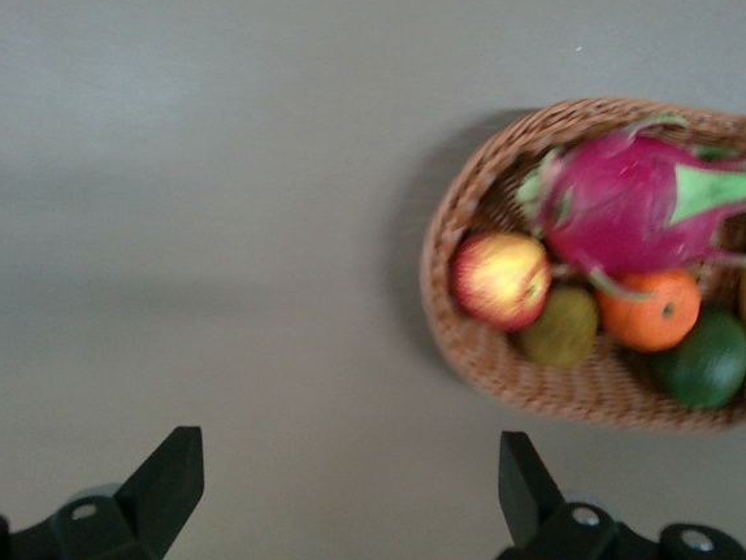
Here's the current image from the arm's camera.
the apple at (502, 273) in-plane TCP correction	right 9.4 cm and up 4.2 cm
sideways alignment to the dragon fruit at (629, 202)	right 16.1 cm
the wicker basket at (608, 390) distance (gripper tips)	31.8 cm
vertical error from the gripper's centerline to the tangerine at (653, 322), wrist view	up 0.6 cm
the tangerine at (653, 322) left-right relation to gripper	right
approach-axis distance from the fingertips to the apple at (502, 273)	19.6 cm
fingertips to the dragon fruit at (629, 202) along approach axis	15.1 cm
